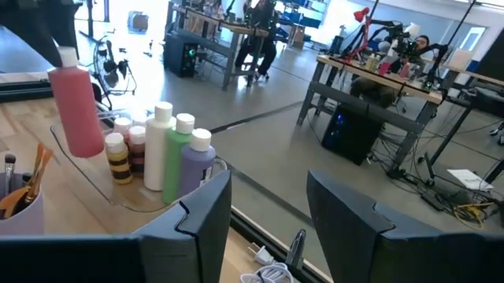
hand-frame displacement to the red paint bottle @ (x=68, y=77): left 0.257 meters, then up 0.015 meters, then forward 0.252 meters
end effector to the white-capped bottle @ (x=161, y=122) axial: 0.294 meters
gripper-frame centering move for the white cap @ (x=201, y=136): left 0.078 meters, then down 0.064 meters
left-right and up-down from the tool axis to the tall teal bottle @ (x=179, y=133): left 0.119 meters, then down 0.071 meters
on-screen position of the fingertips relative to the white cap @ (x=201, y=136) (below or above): below
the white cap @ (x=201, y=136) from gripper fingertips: 0.255 meters
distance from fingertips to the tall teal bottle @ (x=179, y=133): 0.303 meters
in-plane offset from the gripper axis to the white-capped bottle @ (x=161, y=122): left 0.153 meters, then down 0.061 meters
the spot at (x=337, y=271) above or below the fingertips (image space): below
